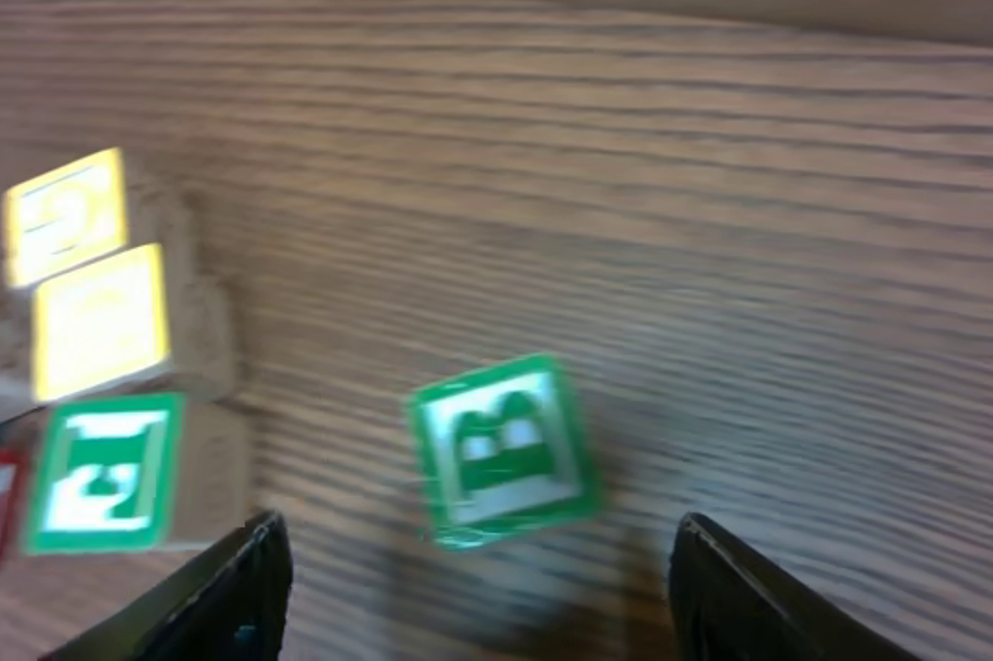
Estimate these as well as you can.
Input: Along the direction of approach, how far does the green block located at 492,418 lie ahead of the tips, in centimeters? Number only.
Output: 2.1
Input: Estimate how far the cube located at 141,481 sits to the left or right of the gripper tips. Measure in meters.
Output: 0.065 left
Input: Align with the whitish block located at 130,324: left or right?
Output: left
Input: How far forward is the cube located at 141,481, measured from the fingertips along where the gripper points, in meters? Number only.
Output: 0.021
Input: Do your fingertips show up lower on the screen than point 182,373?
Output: yes
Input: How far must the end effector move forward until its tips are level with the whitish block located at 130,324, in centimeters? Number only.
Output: 4.5
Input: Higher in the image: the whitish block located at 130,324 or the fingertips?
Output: the whitish block located at 130,324
